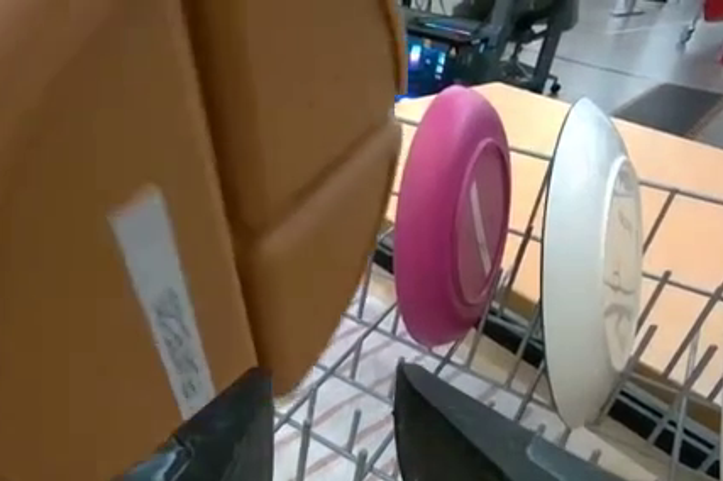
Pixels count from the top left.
| fingertips → the pink plate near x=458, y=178 | 26.9 cm. |
